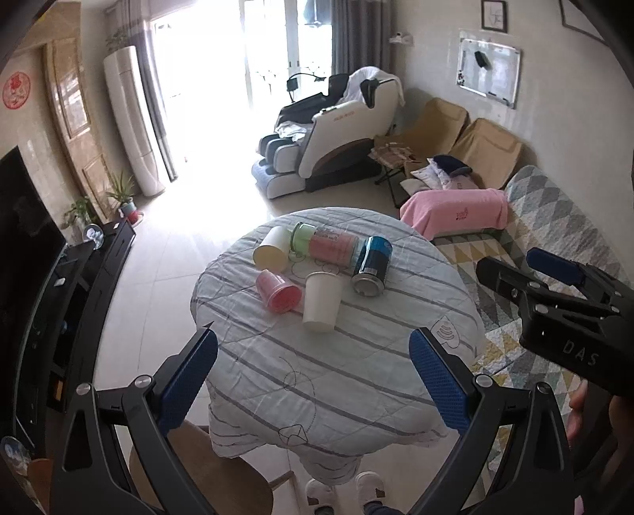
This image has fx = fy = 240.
The nearer to the camera, of the pink-and-green can seen at 327,246 and the point at 347,359, is the point at 347,359.
As for the round table seen at 357,380 and the dark blue can seen at 371,266, the farther away is the dark blue can.
Of the pink cup seen at 277,291 and the cream cup seen at 274,249, the one nearer the lens is the pink cup.
The depth of the white cup seen at 322,301 is fifteen inches.
The distance between the camera and the point at 401,279 comes out to nineteen inches.
From where the picture was taken, the point at 465,235 is about forty-one inches away.
The estimated depth of the point at 407,206 from the camera is forty-two inches.
The camera is separated from the point at 142,179 by eighty inches.
